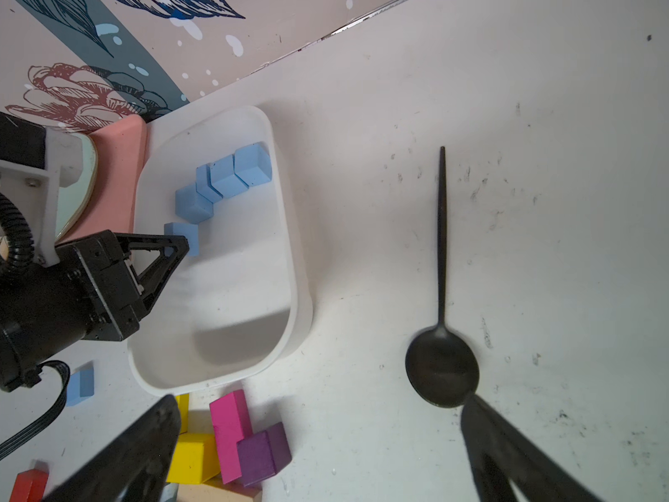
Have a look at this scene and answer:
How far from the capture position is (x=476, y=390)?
0.652 ft

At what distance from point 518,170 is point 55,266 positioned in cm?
36.0

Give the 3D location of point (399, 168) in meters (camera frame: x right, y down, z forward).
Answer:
(0.064, -0.076, 0.283)

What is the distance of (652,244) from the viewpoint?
0.691 ft

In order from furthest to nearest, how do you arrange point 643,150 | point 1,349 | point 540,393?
point 643,150
point 540,393
point 1,349

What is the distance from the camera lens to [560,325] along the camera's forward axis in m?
0.21

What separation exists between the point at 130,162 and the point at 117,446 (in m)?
0.46

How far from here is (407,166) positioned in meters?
0.28

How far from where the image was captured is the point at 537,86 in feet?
0.88

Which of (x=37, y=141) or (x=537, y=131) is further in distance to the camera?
(x=537, y=131)

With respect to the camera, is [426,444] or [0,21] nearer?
[426,444]

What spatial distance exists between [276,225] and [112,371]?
0.25 meters

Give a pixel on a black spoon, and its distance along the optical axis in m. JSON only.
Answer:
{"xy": [440, 260], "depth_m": 0.242}

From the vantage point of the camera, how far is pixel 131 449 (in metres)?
0.07

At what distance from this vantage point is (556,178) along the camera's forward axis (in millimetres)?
240

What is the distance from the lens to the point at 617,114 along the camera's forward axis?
0.791 feet

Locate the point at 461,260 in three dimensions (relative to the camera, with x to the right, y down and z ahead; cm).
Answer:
(10.6, 0.7, 24.3)
